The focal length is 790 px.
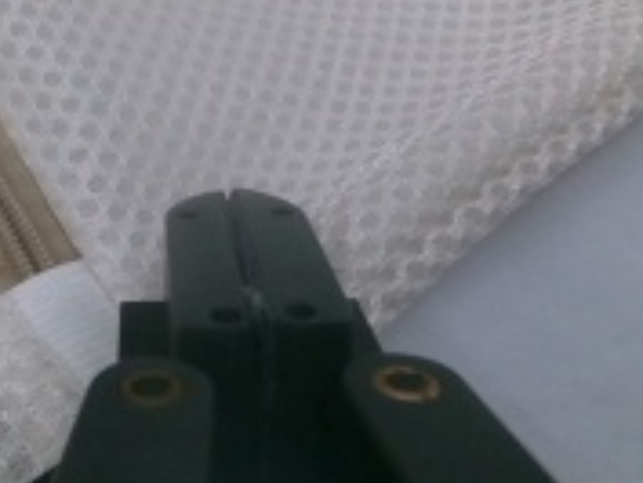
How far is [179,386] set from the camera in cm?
6.6

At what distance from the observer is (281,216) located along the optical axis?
9.7 centimetres

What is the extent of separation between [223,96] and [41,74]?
29 millimetres

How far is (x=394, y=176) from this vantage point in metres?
0.116

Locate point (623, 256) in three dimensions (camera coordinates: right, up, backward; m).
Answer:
(0.054, -0.002, -0.159)

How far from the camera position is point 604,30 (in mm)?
150

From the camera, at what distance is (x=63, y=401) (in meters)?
0.087

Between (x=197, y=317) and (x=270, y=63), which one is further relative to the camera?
(x=270, y=63)

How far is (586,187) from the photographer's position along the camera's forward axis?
0.524 feet

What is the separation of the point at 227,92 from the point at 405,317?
0.045m

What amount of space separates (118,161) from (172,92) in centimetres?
2.1

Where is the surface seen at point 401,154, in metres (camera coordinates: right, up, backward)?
(0.011, 0.013, -0.120)

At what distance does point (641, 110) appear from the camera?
151 millimetres

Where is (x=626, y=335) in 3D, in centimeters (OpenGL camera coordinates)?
(5.2, -1.6, -15.2)

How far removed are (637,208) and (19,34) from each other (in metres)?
0.118

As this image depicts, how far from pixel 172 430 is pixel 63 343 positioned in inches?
1.32

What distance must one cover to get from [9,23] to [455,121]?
0.071 m

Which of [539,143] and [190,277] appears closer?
[190,277]

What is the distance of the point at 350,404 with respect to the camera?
0.068 meters

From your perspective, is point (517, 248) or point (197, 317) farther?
point (517, 248)

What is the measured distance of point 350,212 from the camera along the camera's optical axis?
11.0 cm
